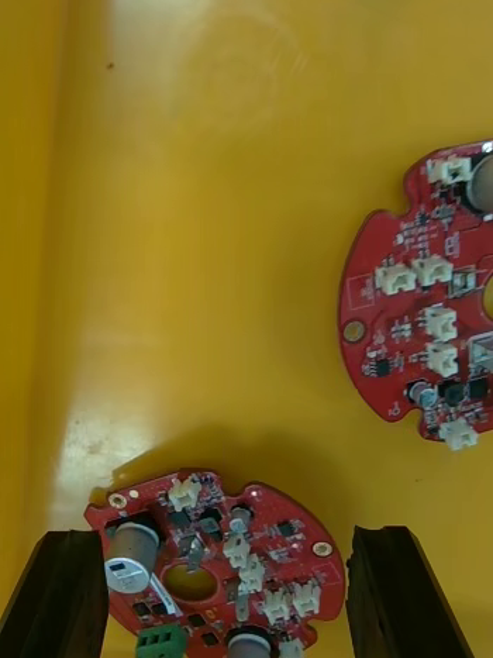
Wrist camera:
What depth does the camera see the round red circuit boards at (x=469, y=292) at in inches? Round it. roughly 6 inches
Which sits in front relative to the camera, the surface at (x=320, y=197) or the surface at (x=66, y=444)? the surface at (x=320, y=197)
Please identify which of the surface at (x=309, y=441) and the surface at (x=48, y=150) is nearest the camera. the surface at (x=48, y=150)
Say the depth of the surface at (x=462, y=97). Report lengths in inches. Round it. roughly 6 inches
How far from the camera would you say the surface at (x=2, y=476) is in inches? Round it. roughly 7 inches
